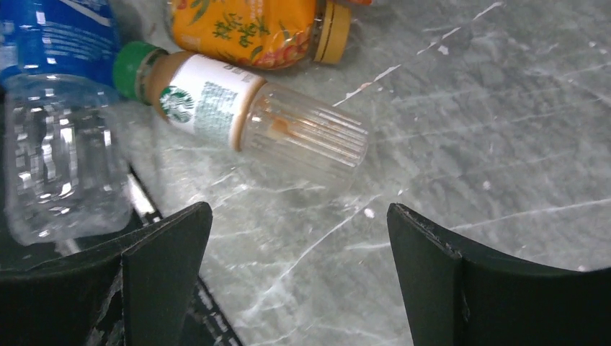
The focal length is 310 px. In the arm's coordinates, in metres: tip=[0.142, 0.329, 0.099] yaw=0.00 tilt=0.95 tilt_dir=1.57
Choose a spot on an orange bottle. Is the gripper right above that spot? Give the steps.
Orange bottle: at (259, 34)
Where the gripper would land: (304, 205)
Error right in the image: about -0.027 m
Error up in the image: about 0.110 m
Image right, in the arm's axes = (cos(yaw), sin(yaw)) = (cos(0.00), sin(0.00)) = (1.000, 0.000)
Image up, in the arm's axes = (-sin(yaw), cos(yaw)) = (0.000, 1.000)
Move = error right * image right + error up * image up = -0.027 * (1.000, 0.000) + 0.110 * (0.000, 1.000) = (-0.027, 0.110) m
Goal = tip + move = (0.142, 0.329) + (-0.027, 0.110) = (0.115, 0.439) m
Length of the move = sqrt((-0.027)^2 + 0.110^2) = 0.113 m
Lined up (within 0.02 m)? 0.113 >= 0.02, so no
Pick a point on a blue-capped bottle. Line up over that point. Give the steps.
Blue-capped bottle: at (66, 196)
Where the gripper would land: (304, 205)
Error right in the image: about -0.146 m
Error up in the image: about 0.007 m
Image right, in the arm's axes = (cos(yaw), sin(yaw)) = (cos(0.00), sin(0.00)) = (1.000, 0.000)
Image up, in the arm's axes = (-sin(yaw), cos(yaw)) = (0.000, 1.000)
Move = error right * image right + error up * image up = -0.146 * (1.000, 0.000) + 0.007 * (0.000, 1.000) = (-0.146, 0.007) m
Goal = tip + move = (0.142, 0.329) + (-0.146, 0.007) = (-0.004, 0.336) m
Length of the move = sqrt((-0.146)^2 + 0.007^2) = 0.146 m
Lined up to begin with (within 0.02 m)? 0.146 >= 0.02, so no
